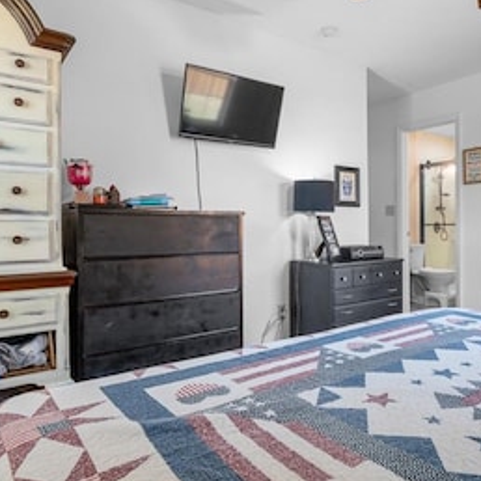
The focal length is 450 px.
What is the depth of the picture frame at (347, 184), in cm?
399.6
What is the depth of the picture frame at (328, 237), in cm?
355.1
